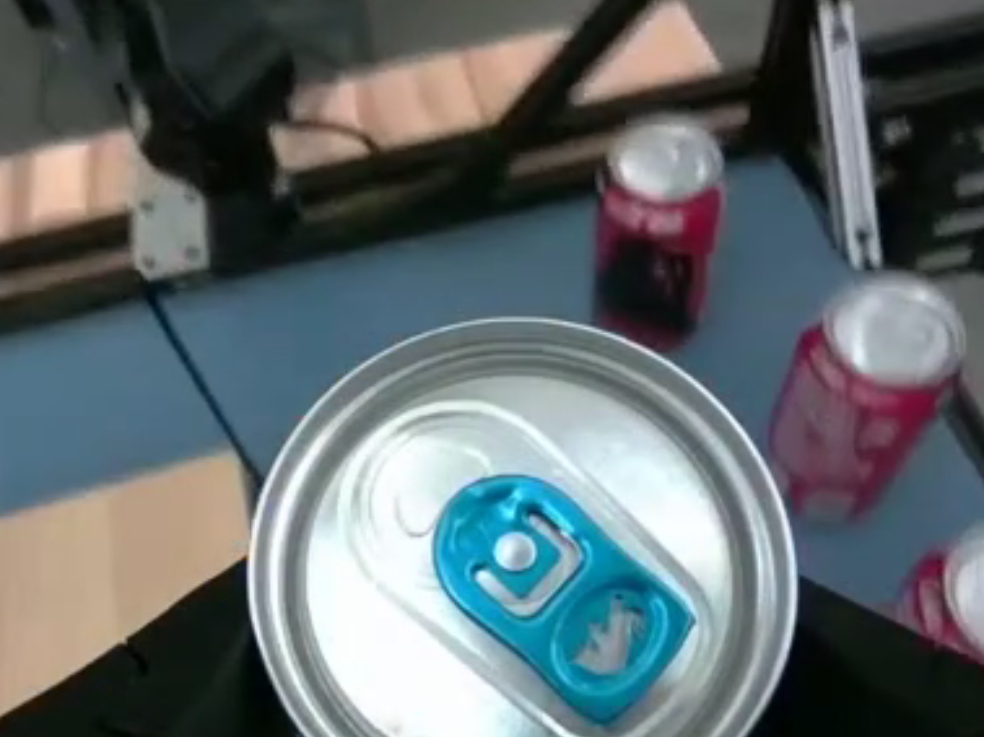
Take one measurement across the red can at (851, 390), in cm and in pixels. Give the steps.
Actual size: about 6.1 cm
Endpoints: (794, 352), (919, 436)
Apparent size = sqrt((919 - 794)^2 + (436 - 352)^2) = 151 px
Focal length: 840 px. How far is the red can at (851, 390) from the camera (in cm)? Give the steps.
Depth = focal length * actual size / apparent size = 840 * 6.1 / 151 = 33.9 cm
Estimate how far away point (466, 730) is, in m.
0.076
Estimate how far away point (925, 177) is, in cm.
60.1
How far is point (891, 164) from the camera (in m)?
0.598
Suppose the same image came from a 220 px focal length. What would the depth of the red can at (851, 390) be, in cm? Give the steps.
Depth = focal length * actual size / apparent size = 220 * 6.1 / 151 = 8.9 cm
